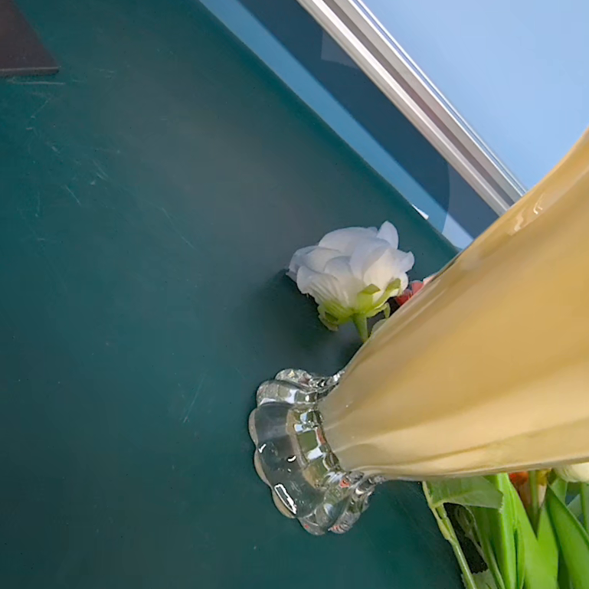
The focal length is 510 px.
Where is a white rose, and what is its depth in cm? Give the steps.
Pixel: (353, 270)
Edge pixels: (317, 305), (398, 245)
Span in the image = √((398 - 317)² + (305 - 245)²) = 101 px
Physical span ≈ 5.9 cm
Depth = focal length · physical span / span in the image = 510 · 5.9 / 101 = 29.8 cm
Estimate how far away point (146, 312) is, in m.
0.25
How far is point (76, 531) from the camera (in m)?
0.19
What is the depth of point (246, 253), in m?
0.32
